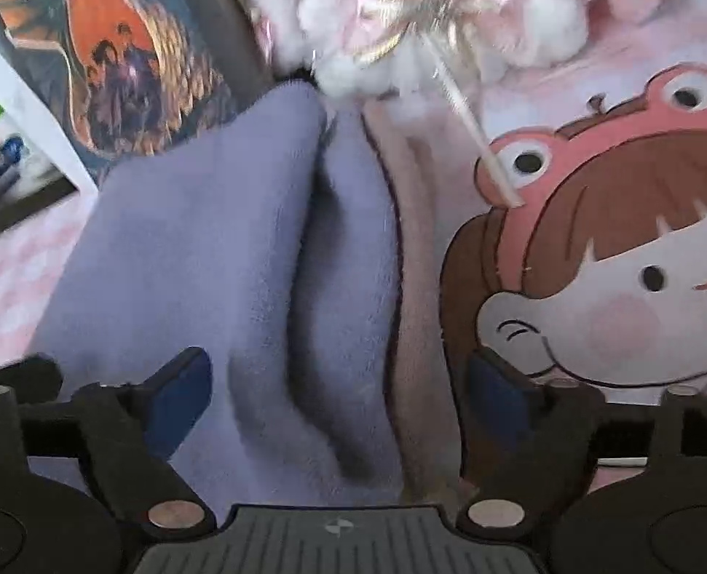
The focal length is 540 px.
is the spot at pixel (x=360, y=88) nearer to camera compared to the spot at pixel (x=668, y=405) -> nope
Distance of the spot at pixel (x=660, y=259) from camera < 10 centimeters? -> nope
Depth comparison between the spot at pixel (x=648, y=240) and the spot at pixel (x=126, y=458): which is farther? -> spot at pixel (x=648, y=240)
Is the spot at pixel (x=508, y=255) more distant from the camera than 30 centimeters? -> nope
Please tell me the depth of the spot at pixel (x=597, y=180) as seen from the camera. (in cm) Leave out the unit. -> 20.6
